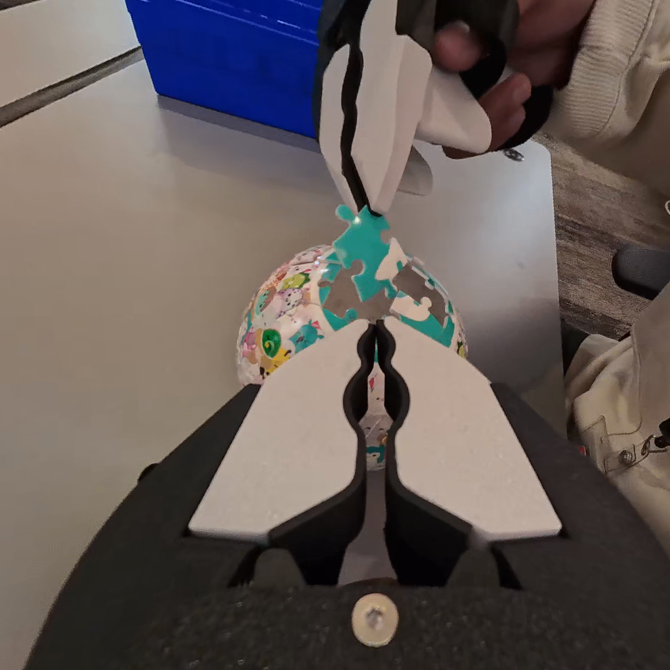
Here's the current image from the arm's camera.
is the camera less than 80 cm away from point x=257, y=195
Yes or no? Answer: yes
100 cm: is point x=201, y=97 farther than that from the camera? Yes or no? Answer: no
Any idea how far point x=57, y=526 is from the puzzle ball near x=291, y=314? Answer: roughly 17.5 cm
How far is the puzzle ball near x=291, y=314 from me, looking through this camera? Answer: The depth is 17.6 cm.
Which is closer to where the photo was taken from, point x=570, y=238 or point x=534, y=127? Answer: Point x=534, y=127 is nearer.
